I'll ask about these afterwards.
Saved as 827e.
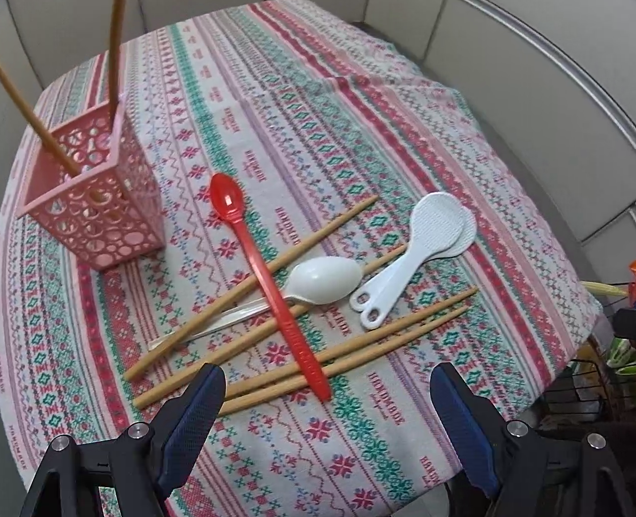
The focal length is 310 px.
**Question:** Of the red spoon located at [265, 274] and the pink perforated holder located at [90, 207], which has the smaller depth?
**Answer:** The pink perforated holder.

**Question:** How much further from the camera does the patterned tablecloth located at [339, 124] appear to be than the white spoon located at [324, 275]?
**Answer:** 8.6 cm.

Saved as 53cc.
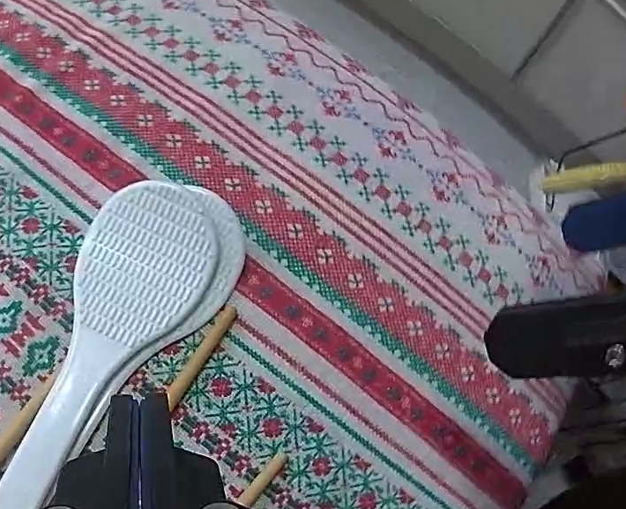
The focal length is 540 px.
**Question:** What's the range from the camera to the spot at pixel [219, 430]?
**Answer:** 17.1 cm.

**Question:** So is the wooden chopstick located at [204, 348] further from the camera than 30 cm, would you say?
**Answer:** Nope.

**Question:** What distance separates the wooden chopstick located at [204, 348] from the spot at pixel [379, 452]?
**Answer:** 7.4 cm.

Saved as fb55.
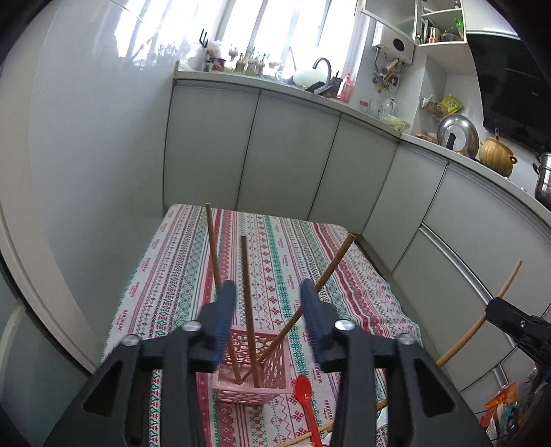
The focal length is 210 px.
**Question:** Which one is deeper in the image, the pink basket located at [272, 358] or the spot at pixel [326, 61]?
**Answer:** The spot at pixel [326, 61].

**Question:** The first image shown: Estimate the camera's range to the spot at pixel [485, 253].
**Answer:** 24.4 cm.

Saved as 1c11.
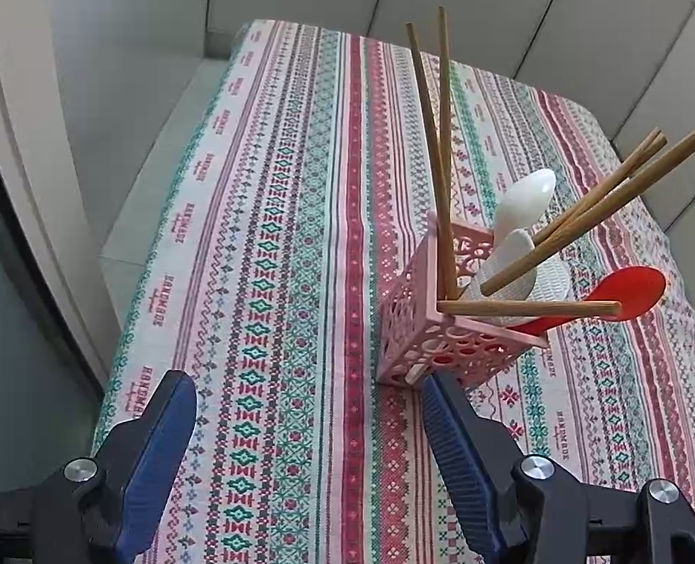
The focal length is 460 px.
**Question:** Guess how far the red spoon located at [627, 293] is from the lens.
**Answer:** 21.1 cm.

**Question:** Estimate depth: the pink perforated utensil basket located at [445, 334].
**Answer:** 24.9 cm.

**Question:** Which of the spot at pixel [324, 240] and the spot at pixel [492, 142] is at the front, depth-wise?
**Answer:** The spot at pixel [324, 240].

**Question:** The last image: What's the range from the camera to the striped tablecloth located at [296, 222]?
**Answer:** 37.1 cm.

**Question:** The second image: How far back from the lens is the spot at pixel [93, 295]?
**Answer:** 16.8 cm.

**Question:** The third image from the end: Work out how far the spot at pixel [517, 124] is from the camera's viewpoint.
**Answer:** 72.7 cm.

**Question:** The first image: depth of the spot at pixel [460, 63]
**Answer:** 70.0 cm.

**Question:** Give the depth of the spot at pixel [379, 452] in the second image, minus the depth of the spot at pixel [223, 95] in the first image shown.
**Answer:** -12.7 cm.

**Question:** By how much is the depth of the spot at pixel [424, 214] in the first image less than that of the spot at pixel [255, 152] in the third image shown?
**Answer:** 70.7 cm.

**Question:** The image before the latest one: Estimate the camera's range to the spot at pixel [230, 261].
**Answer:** 46.4 cm.

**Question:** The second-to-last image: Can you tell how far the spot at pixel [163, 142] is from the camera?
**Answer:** 84.1 cm.

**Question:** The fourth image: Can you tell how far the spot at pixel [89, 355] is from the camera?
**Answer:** 35.6 cm.

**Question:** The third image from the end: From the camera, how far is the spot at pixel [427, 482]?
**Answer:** 18.7 cm.

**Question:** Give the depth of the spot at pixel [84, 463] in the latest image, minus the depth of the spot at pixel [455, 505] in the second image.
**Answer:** -11.6 cm.

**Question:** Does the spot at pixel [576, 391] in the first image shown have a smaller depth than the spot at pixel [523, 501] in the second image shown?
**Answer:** Nope.

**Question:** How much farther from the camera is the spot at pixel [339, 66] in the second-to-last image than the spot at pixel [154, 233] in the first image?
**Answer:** 104.7 cm.

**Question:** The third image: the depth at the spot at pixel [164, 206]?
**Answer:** 104.5 cm.

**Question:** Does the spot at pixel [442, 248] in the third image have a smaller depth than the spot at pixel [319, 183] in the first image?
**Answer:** Nope.

